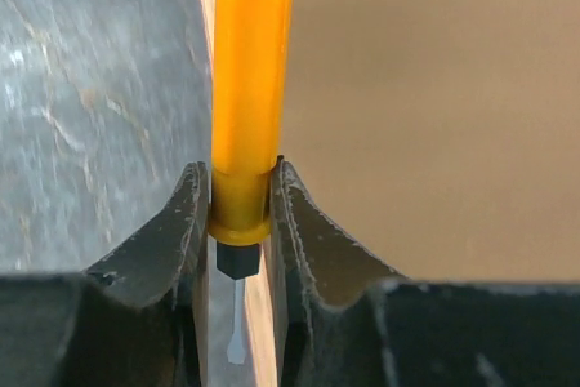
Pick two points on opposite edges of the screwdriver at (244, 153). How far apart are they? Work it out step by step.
Actual span ≈ 1.5 cm
Edge pixels: (212, 152), (276, 155)
Span in pixels = sqrt((276 - 212)^2 + (155 - 152)^2) = 64 px
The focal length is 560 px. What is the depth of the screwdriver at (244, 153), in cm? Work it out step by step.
Depth = focal length * actual span / span in pixels = 560 * 1.5 / 64 = 13.1 cm
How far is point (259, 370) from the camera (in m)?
0.328
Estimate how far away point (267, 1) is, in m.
0.112
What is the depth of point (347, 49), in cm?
36.9
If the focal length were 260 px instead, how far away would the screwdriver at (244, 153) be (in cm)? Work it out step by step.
Depth = focal length * actual span / span in pixels = 260 * 1.5 / 64 = 6.1 cm
